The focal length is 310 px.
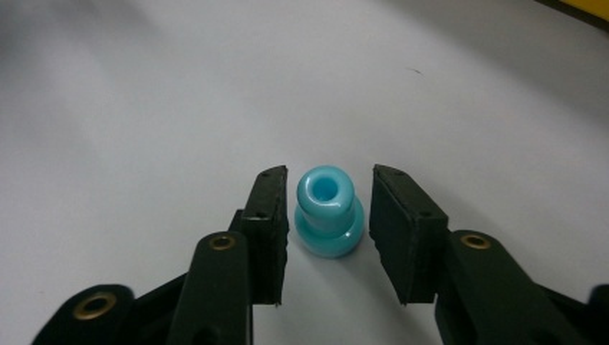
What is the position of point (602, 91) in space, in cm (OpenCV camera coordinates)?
(13.3, -3.6, 13.8)

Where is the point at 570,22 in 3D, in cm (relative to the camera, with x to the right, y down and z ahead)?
(13.7, -7.7, 15.9)

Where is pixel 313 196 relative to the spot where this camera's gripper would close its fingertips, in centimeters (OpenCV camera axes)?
(-0.6, 0.1, -1.8)

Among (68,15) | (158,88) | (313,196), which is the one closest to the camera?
(313,196)

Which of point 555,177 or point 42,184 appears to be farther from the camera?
point 42,184

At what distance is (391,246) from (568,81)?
13.2 cm

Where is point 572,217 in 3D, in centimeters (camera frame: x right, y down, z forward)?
(10.0, 1.7, 11.5)

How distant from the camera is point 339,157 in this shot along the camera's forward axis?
140mm

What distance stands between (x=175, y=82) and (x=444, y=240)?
16.3 cm

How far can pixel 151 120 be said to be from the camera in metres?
0.165

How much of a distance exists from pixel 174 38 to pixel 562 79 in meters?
0.212

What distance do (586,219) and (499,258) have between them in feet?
0.277

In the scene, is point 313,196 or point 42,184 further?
point 42,184

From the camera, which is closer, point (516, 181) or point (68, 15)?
point (516, 181)

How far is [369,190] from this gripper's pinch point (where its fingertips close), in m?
0.026

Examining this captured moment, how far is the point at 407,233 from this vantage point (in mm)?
72

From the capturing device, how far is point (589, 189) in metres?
0.119

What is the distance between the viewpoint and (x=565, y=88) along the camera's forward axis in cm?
14.2

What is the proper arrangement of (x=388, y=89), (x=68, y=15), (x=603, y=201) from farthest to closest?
(x=68, y=15) > (x=388, y=89) > (x=603, y=201)

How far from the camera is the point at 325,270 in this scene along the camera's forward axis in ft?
0.387

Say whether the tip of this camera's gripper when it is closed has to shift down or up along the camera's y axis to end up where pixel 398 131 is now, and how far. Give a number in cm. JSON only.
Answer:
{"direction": "up", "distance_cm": 2.5}

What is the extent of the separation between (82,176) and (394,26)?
0.597 ft

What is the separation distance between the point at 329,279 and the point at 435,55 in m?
0.124

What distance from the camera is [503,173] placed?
0.127m

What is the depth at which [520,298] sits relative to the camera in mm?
52

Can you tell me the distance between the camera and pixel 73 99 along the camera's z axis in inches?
7.09

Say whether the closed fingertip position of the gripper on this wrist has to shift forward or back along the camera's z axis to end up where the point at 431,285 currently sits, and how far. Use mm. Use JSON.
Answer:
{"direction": "back", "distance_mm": 40}
